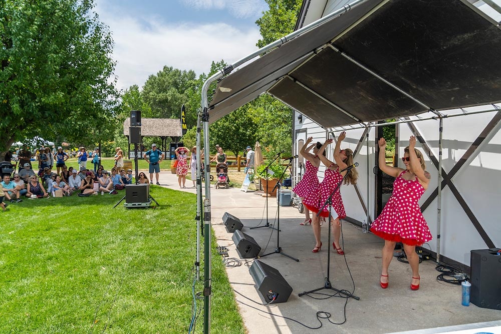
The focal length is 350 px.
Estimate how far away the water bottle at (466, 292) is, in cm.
381.2
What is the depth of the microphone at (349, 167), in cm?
384.8
